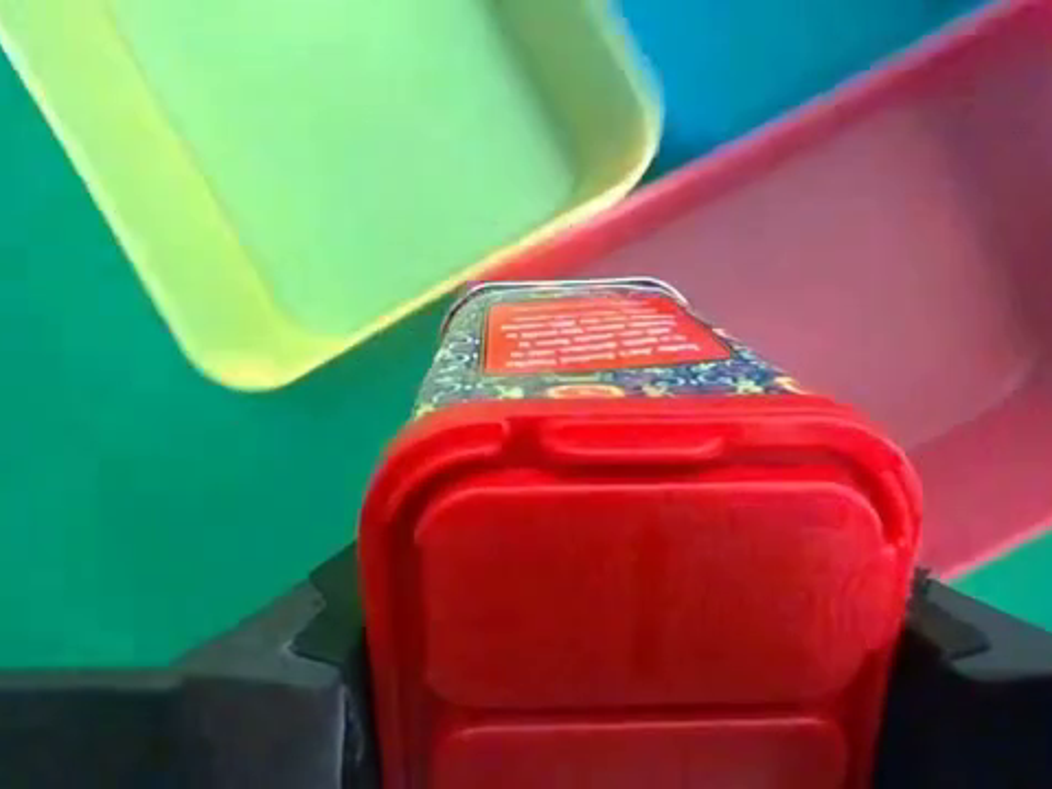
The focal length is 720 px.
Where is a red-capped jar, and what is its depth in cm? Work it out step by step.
Position in the image: (638, 533)
Endpoints: (360, 533), (917, 533)
Apparent size = 917 - 360 = 557 px
Actual size ~ 4.7 cm
Distance = focal length * actual size / apparent size = 720 * 4.7 / 557 = 6.1 cm
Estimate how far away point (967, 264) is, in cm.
24.3
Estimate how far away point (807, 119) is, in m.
0.237
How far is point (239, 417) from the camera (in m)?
0.256
